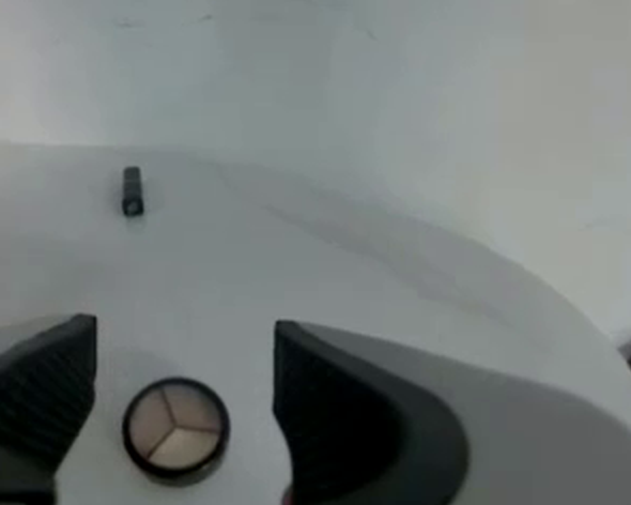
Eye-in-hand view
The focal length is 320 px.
Depth estimate for pixel (407, 97), please. (in cm)
38.6
How far away does the round compact near (174, 429) sit from the point where this was shot? (in cm)
13.7
Estimate, in the real 3D scene, the distance from pixel (118, 281) to the round compact near (174, 429). (in cm)
12.3
Is it more than 60 cm from the camera to pixel (377, 300)?
No.
